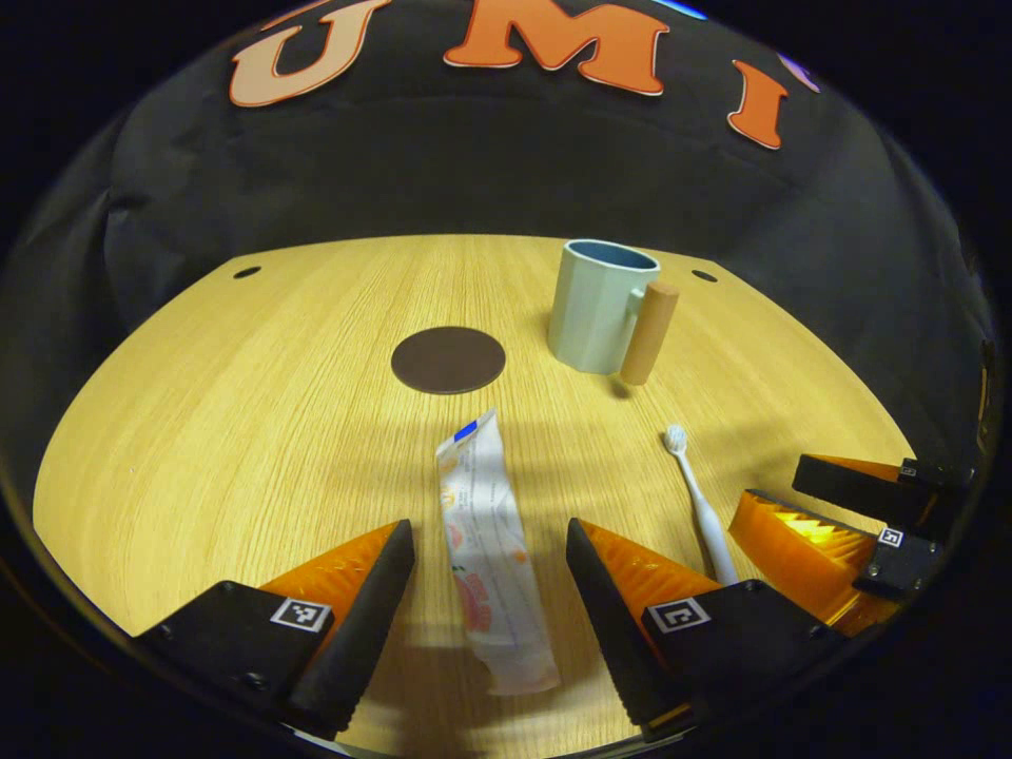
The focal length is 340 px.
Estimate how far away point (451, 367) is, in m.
0.27
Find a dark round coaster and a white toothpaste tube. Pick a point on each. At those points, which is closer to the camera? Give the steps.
Dark round coaster: pixel (448, 359), depth ≈ 27.8 cm
White toothpaste tube: pixel (489, 548), depth ≈ 14.9 cm
Depths: 14.9 < 27.8
Closer to the camera: white toothpaste tube
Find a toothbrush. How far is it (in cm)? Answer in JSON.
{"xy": [698, 501], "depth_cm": 17.5}
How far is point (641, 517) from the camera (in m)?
0.18
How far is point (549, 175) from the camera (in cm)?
40.4
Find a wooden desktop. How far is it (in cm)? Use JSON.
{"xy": [236, 422], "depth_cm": 20.9}
